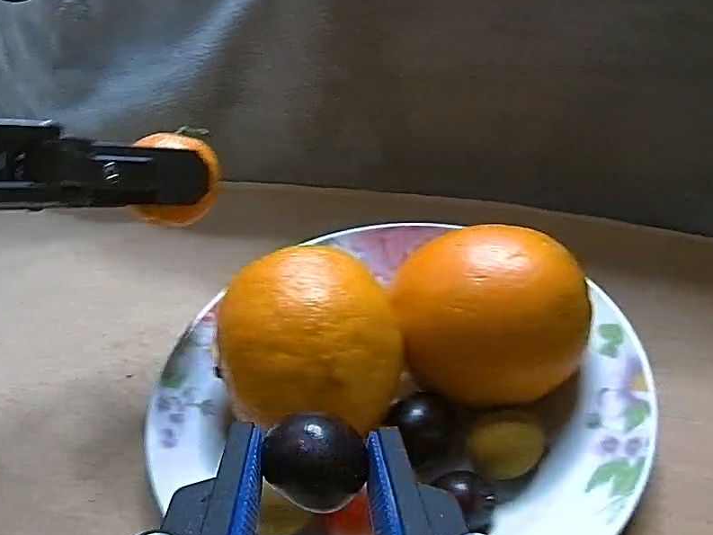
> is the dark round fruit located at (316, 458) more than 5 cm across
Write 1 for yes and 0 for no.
0
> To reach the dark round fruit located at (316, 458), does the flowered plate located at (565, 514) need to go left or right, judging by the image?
left
